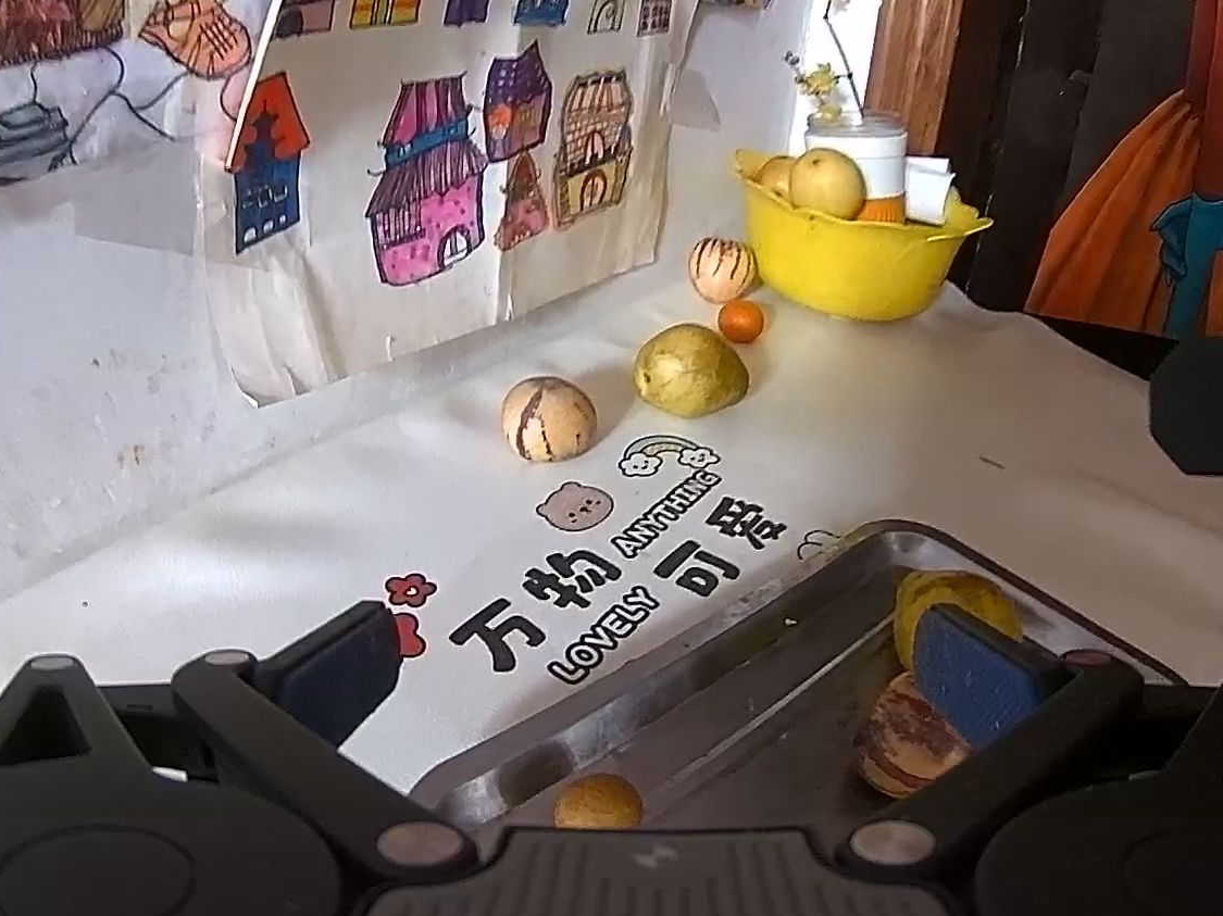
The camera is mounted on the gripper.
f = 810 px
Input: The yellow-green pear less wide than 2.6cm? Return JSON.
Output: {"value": false}
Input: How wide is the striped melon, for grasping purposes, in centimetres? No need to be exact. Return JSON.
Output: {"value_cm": 5}
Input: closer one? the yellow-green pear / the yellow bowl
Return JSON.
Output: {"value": "yellow-green pear"}
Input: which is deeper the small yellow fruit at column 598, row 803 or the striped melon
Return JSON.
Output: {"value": "striped melon"}
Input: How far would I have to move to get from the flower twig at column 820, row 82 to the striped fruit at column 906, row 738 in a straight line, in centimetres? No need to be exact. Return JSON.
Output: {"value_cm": 56}
